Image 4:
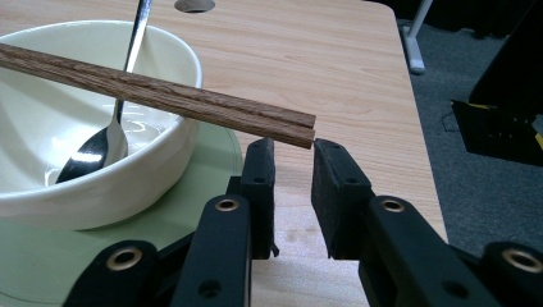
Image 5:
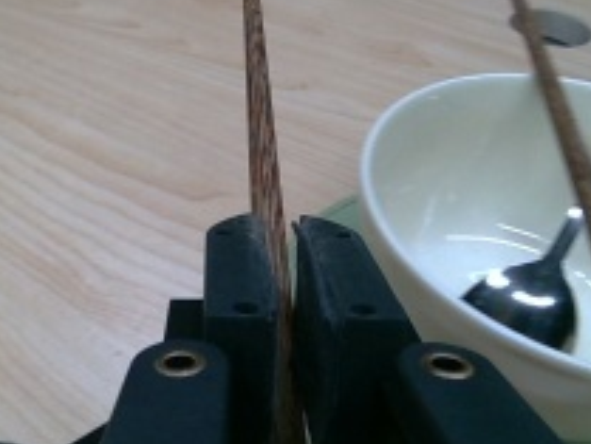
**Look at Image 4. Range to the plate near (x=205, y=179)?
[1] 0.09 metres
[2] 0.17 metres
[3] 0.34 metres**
2

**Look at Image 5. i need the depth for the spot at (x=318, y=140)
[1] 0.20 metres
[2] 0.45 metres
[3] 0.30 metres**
3

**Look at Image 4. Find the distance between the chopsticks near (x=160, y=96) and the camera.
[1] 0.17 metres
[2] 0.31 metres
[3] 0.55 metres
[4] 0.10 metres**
4

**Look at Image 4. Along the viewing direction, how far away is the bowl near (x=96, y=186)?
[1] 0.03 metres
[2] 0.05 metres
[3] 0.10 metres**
3

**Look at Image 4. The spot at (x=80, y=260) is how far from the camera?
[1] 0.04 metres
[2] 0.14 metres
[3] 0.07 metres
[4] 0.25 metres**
2

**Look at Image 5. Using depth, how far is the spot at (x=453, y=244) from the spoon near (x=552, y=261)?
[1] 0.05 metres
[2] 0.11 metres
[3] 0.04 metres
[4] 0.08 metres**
3

